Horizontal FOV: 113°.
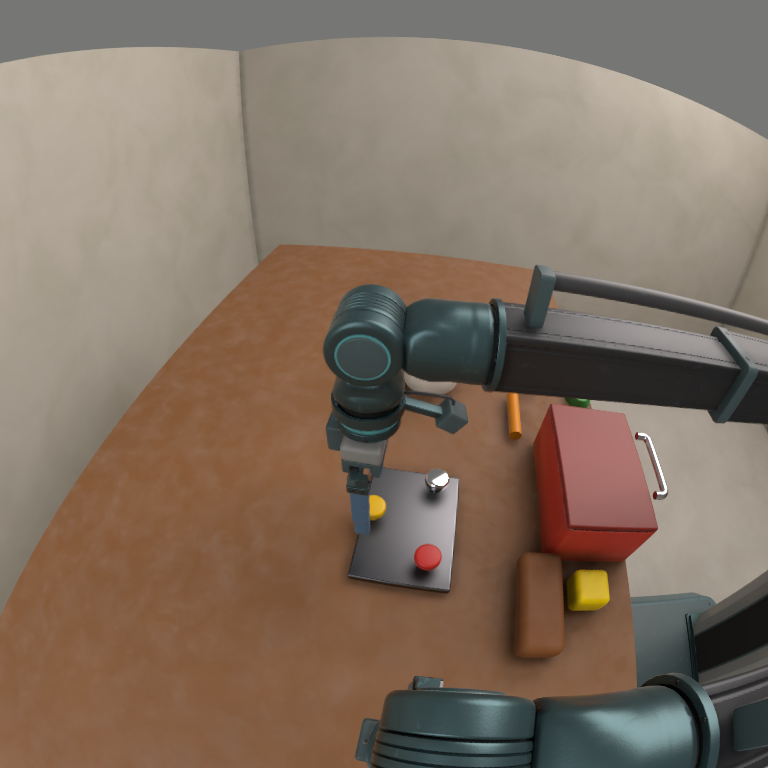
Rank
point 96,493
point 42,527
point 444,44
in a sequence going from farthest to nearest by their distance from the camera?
1. point 444,44
2. point 42,527
3. point 96,493

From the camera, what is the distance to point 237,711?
1.018 ft

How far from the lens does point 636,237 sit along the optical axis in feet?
6.82

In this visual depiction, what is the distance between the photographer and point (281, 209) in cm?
243.4

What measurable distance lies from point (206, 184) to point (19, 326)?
1367 millimetres

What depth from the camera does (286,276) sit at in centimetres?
107.6

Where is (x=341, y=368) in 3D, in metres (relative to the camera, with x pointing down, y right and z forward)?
(-0.012, -0.033, 0.300)

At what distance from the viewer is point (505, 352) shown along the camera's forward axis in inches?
11.01

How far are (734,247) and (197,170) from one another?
3.54 m

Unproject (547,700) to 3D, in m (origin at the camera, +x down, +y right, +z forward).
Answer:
(0.128, 0.066, 0.112)

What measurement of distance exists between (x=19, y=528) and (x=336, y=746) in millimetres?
1459

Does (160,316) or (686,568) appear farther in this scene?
(160,316)

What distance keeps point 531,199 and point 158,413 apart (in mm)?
2306

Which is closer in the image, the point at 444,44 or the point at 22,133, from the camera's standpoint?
the point at 22,133

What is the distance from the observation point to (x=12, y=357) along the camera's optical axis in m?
0.91

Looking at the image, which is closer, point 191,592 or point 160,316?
point 191,592

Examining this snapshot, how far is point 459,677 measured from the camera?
356mm

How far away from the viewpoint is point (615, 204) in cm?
198.2

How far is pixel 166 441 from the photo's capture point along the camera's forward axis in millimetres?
608

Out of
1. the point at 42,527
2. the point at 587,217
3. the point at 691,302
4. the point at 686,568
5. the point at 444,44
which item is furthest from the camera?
the point at 587,217

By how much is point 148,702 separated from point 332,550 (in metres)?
0.33

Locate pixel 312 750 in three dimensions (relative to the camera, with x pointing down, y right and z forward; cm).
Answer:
(39.6, -7.7, 28.5)

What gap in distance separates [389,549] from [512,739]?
0.40 meters
